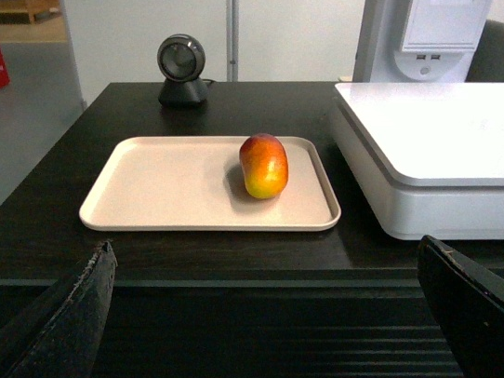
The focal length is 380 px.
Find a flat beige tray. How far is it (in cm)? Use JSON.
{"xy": [177, 188], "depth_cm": 49.5}
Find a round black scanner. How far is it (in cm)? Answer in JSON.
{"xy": [180, 69], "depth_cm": 72.7}
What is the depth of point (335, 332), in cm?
40.2
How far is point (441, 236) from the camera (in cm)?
37.6
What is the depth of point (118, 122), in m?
0.688
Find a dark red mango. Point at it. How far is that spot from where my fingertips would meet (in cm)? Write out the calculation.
Where the fingertips would meet: pixel (263, 252), depth ≈ 10.0 cm
Dark red mango: pixel (264, 167), depth ≈ 44.9 cm
Ahead = object depth - fingertip depth = 44.9 - 10.0 = 34.9 cm
Right of the fingertips ≈ 3.1 cm
Down from the fingertips ≈ -2.4 cm
Straight-line distance = sqrt(ahead^2 + right^2 + down^2) = sqrt(34.9^2 + 3.1^2 + (-2.4)^2) = 35.1 cm
